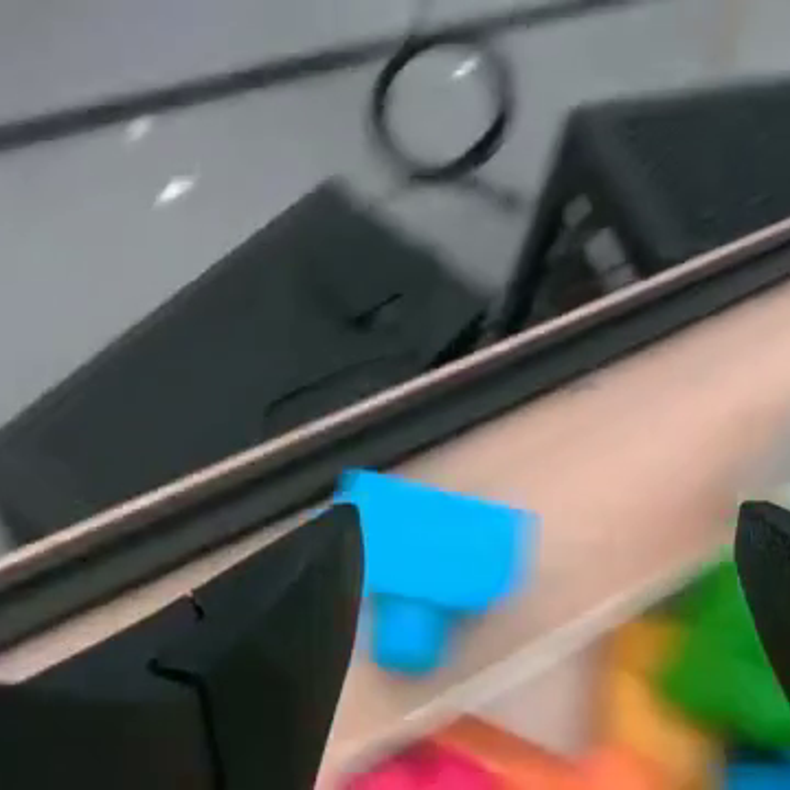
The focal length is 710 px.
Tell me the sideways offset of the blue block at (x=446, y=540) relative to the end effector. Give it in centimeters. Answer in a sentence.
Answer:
The lateral shift required before the jaws line up with the blue block at (x=446, y=540) is 2.1 cm left.
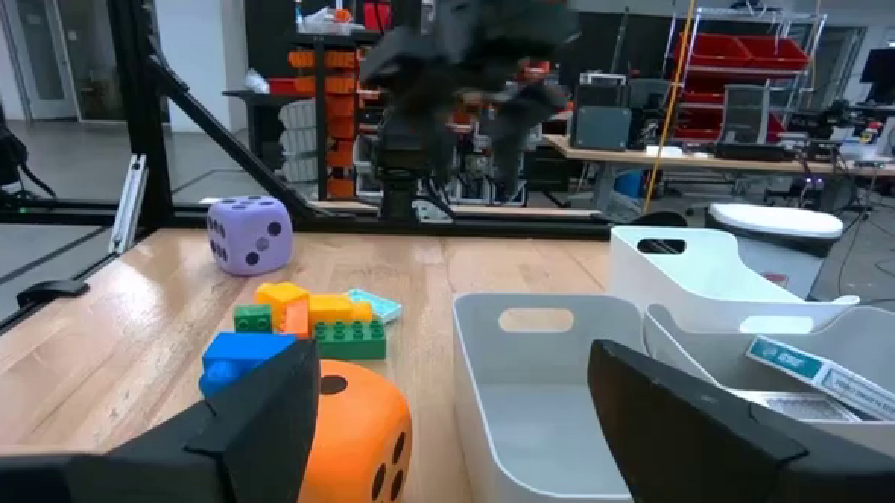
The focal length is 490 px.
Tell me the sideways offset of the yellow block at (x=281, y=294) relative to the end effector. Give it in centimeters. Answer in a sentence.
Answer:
The lateral shift required before the jaws line up with the yellow block at (x=281, y=294) is 12.9 cm left.
